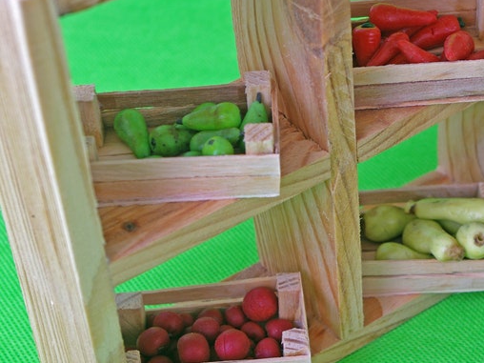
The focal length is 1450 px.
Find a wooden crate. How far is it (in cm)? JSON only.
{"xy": [180, 171], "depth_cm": 35.1}
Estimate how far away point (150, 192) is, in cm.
35.1
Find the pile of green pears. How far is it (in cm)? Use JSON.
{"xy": [190, 130], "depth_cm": 37.4}
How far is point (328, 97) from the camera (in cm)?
36.7
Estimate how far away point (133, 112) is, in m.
0.367
